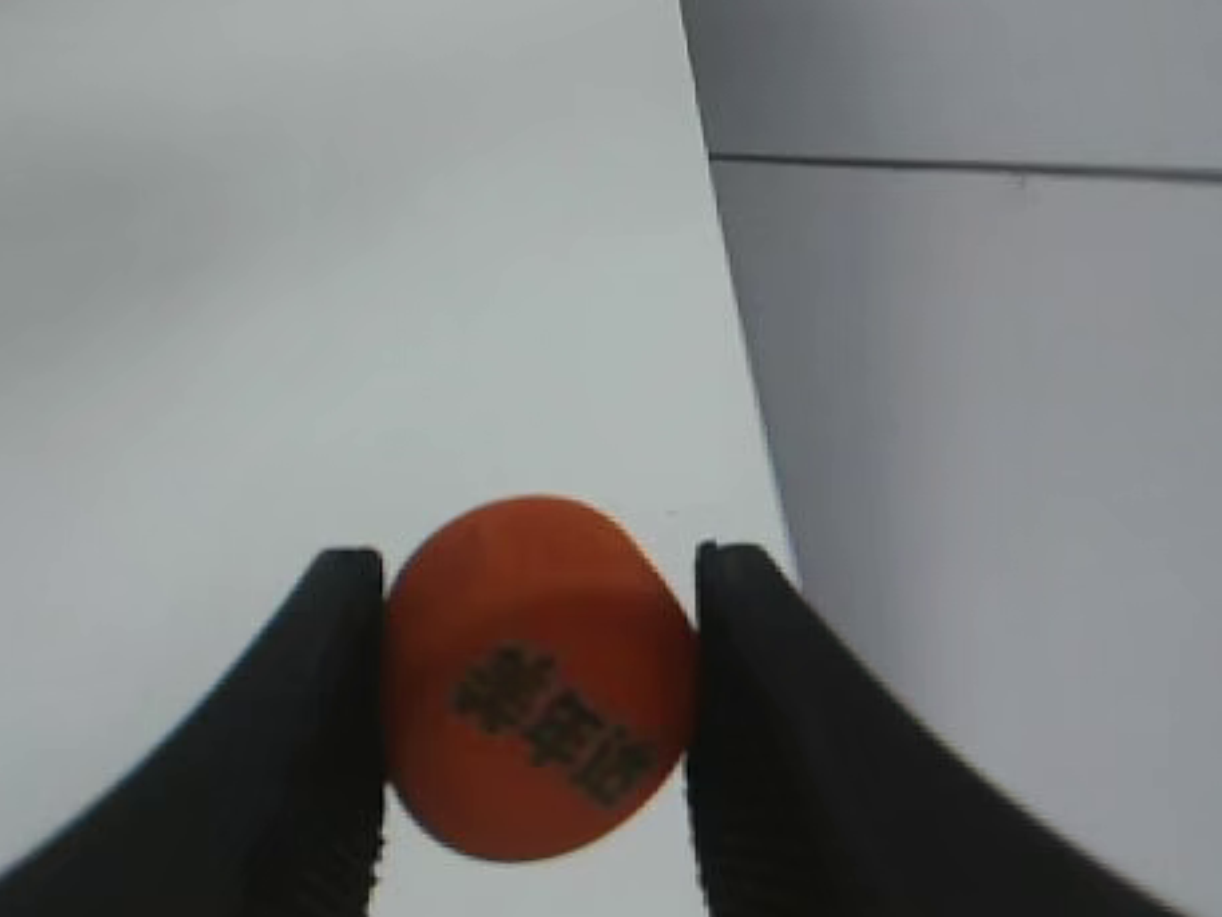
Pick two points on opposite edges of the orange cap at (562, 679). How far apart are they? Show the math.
Actual size ≈ 2.4 cm
Edges: (386, 679), (696, 679)
Size in pixels = 696 - 386 = 310 px
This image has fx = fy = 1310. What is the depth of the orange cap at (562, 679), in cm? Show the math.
Depth = focal length × actual size / size in pixels = 1310 × 2.4 / 310 = 10.1 cm
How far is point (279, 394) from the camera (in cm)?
45.3
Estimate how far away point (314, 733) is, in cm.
8.6
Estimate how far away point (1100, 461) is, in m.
0.54
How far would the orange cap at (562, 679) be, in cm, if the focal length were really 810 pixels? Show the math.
Depth = focal length × actual size / size in pixels = 810 × 2.4 / 310 = 6.3 cm
